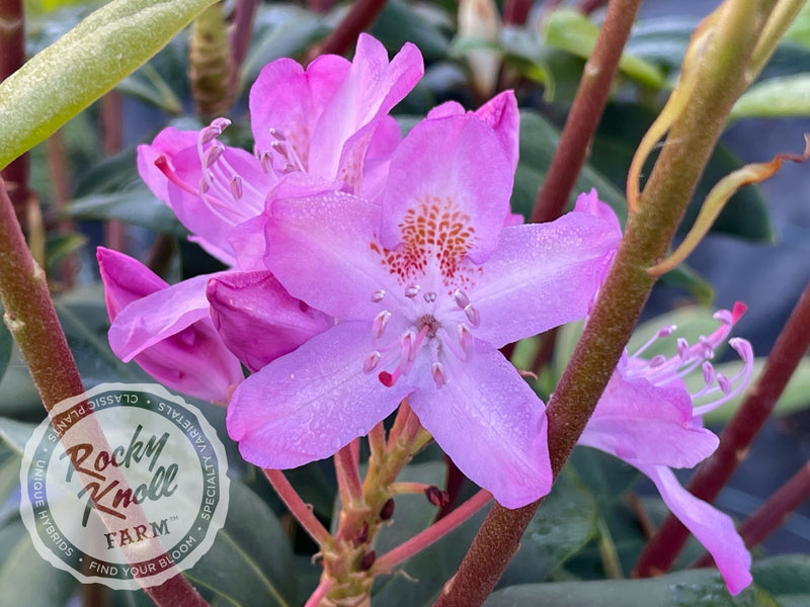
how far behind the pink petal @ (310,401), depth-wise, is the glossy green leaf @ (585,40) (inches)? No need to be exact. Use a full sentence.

From the camera, the glossy green leaf @ (585,40) is more distant than the pink petal @ (310,401) by 7 inches.

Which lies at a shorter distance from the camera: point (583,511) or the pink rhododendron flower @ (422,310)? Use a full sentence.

Weighing point (583,511) against the pink rhododendron flower @ (422,310) for camera distance, the nearer is the pink rhododendron flower @ (422,310).

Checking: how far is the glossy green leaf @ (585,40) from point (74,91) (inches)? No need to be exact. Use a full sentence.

The distance separating the glossy green leaf @ (585,40) and point (74,91) is roughly 9 inches.

